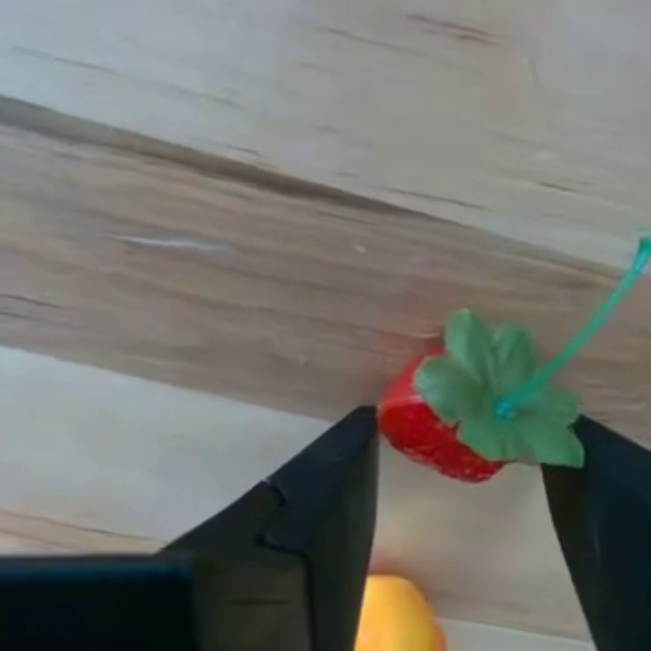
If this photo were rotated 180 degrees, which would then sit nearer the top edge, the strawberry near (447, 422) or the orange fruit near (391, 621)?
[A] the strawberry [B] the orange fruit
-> [B] the orange fruit
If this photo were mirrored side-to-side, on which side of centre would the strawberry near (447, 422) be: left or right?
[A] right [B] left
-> [B] left
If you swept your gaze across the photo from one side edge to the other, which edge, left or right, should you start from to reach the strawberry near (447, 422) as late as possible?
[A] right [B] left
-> [B] left
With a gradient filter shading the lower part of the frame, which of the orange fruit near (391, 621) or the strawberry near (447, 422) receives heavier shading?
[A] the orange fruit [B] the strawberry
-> [A] the orange fruit
